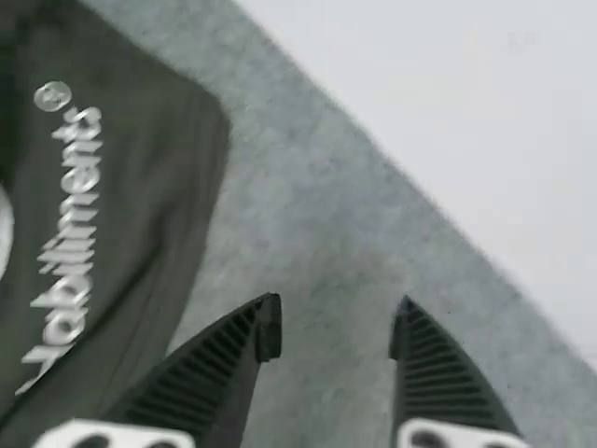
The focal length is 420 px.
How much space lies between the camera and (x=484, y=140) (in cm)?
27.0

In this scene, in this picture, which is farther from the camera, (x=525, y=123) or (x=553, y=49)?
(x=525, y=123)

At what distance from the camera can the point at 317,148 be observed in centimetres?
29.0

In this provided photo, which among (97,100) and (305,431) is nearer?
(97,100)

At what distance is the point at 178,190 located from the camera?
23.2cm

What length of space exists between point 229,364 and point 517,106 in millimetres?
225

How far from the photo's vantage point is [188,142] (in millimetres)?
239

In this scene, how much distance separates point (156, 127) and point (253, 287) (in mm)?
105

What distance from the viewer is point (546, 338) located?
0.39 meters

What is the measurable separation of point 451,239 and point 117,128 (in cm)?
26.1

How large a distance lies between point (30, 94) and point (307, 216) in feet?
0.53

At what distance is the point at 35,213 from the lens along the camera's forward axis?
19.4 cm

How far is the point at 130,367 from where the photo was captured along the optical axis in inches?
8.10

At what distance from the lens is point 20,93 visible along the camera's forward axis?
0.652 feet

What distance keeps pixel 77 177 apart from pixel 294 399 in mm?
172

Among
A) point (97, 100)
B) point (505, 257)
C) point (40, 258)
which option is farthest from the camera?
point (505, 257)

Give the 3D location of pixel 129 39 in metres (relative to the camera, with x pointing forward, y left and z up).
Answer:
(0.230, 0.097, 0.101)

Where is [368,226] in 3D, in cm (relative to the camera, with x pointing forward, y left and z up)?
(30.4, -4.4, -0.1)

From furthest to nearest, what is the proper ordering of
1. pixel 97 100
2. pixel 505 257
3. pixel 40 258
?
pixel 505 257 → pixel 97 100 → pixel 40 258

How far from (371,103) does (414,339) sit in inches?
8.82

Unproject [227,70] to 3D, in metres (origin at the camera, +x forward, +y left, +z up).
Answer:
(0.260, 0.050, 0.095)

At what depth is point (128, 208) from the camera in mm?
217

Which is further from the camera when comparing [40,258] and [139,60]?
[139,60]
